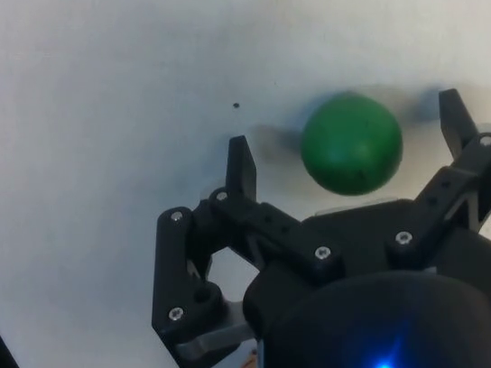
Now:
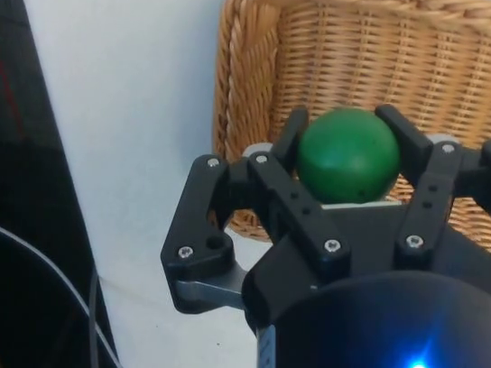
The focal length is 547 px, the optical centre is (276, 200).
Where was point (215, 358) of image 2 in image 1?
out of view
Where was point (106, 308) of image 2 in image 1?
out of view
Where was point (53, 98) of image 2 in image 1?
out of view
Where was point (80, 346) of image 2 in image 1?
out of view
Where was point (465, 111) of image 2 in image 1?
out of view
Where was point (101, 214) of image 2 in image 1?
out of view
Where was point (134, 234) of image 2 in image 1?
out of view
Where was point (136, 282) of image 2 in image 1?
out of view
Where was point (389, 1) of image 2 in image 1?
out of view
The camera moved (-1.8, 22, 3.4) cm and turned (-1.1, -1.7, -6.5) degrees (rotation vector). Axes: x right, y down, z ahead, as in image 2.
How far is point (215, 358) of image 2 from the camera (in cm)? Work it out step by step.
Same point in image 1: out of view, so can't triangulate
Depth by eye ≈ 62.2 cm
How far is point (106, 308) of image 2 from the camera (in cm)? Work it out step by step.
Same point in image 1: out of view, so can't triangulate
Depth by eye ≈ 59.3 cm
